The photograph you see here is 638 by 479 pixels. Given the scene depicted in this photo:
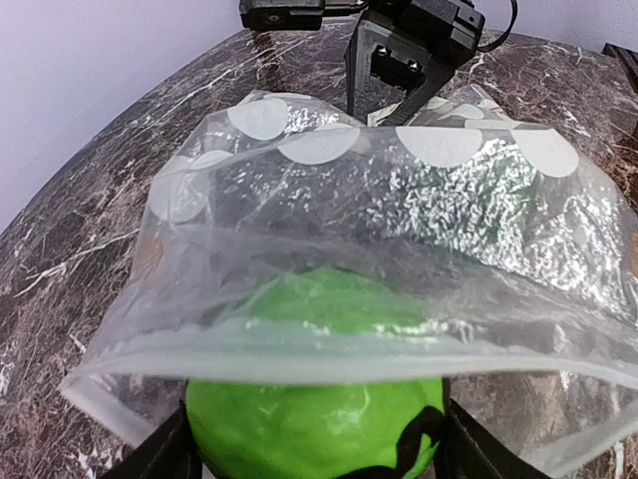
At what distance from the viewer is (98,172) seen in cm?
35.3

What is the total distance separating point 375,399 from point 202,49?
71.5 centimetres

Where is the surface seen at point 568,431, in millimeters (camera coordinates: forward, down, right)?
(111, 89, 121)

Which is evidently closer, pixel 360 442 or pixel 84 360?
pixel 360 442

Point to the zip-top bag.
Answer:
(399,200)

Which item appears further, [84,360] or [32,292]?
[32,292]

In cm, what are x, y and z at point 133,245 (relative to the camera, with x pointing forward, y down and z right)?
(25.2, 0.4, -14.3)

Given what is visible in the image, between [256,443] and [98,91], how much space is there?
57.5 cm

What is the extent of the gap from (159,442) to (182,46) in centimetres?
67.6

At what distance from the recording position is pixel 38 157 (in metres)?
0.39

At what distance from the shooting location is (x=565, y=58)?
329 mm

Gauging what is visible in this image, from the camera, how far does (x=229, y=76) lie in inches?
17.25

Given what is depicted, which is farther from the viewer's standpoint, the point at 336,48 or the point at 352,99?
the point at 336,48

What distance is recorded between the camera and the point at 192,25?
55.2 cm

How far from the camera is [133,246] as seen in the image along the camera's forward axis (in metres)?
0.25

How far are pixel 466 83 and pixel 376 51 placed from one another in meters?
0.19

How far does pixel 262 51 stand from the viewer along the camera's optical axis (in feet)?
1.58

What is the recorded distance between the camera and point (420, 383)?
0.07m
